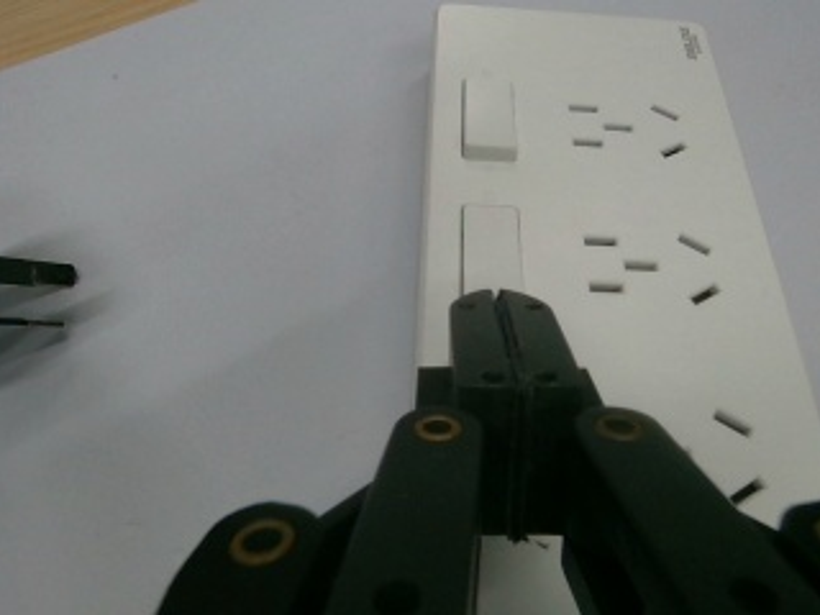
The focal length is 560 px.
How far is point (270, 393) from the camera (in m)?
0.137
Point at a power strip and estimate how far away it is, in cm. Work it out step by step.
Pixel: (595, 211)
Edge pixels: (423, 255), (776, 273)
Size in pixels = sqrt((776 - 423)^2 + (273 - 255)^2) = 353 px
Actual size ≈ 8.5 cm
Depth = focal length * actual size / size in pixels = 560 * 8.5 / 353 = 13.5 cm
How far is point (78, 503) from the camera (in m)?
0.123
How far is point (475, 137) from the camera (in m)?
0.143
